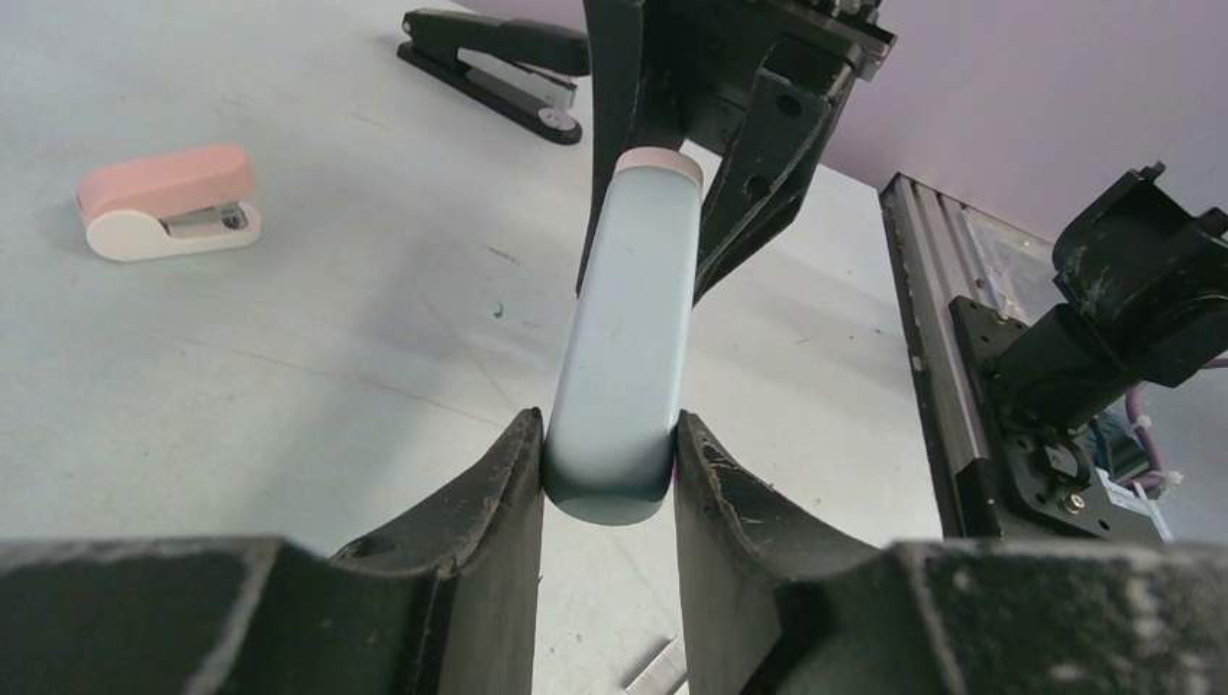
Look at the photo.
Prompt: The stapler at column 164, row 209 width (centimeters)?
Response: 4.2

